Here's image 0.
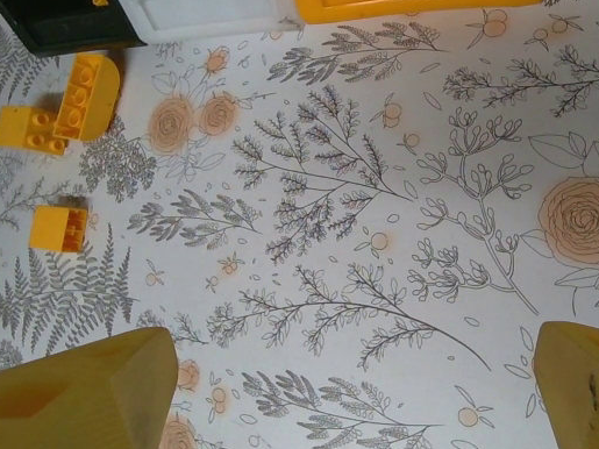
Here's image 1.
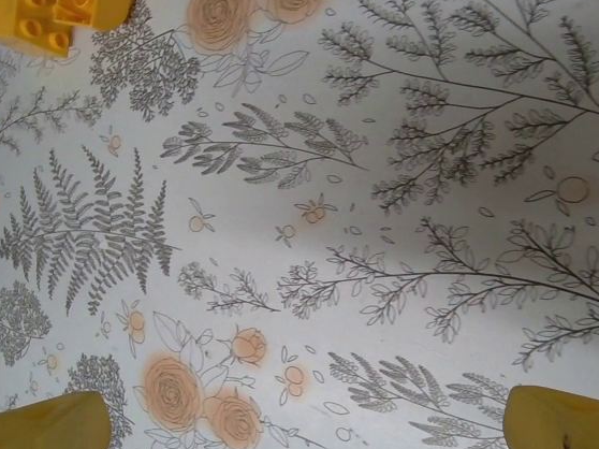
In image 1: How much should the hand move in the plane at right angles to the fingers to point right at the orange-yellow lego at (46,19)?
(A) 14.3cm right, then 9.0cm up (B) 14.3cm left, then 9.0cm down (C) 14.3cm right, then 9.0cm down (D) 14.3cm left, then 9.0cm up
(D)
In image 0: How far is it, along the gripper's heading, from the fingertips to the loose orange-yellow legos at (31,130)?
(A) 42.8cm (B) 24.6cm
(B)
